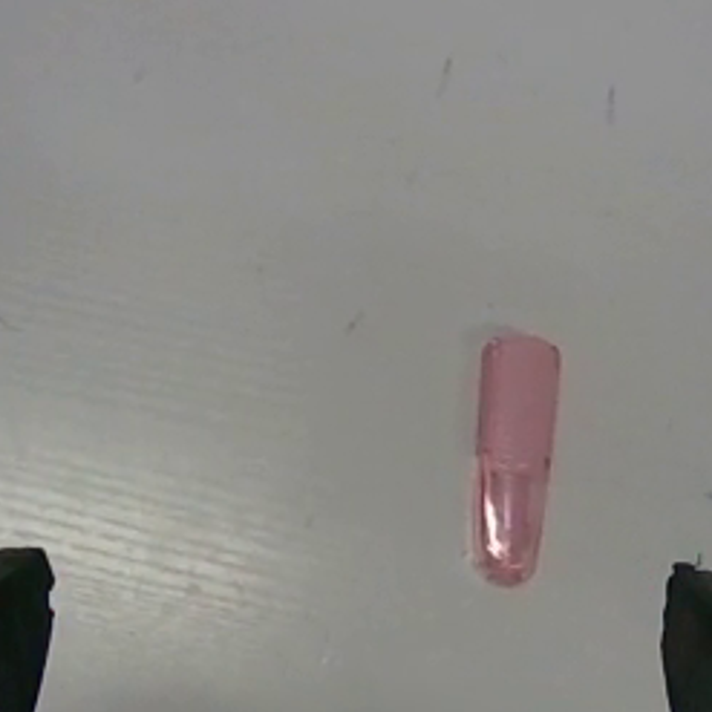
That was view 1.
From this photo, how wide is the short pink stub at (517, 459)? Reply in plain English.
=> To fit around the short pink stub at (517, 459), the fingers should spread 1.0 inches.
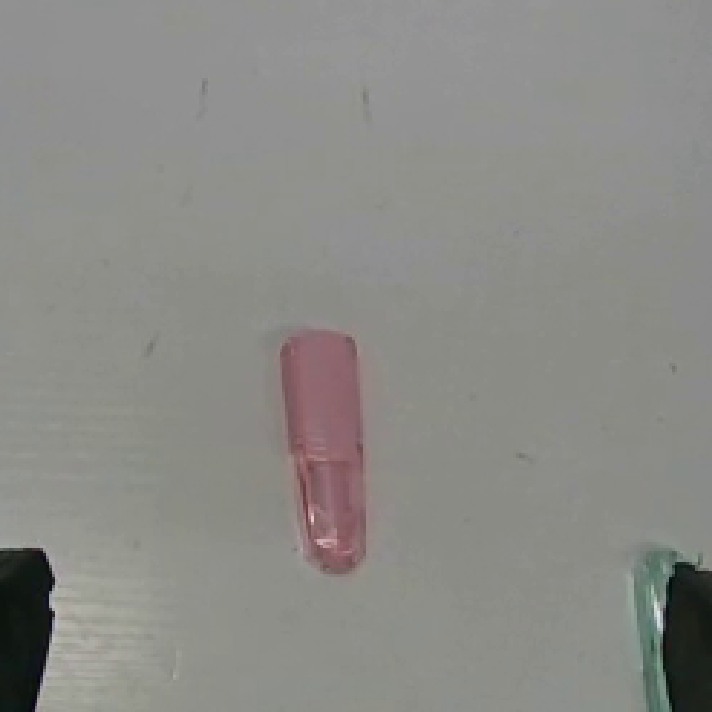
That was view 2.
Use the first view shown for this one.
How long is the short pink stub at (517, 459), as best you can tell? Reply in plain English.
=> Judging from the image, the short pink stub at (517, 459) is about 3.3 inches long.
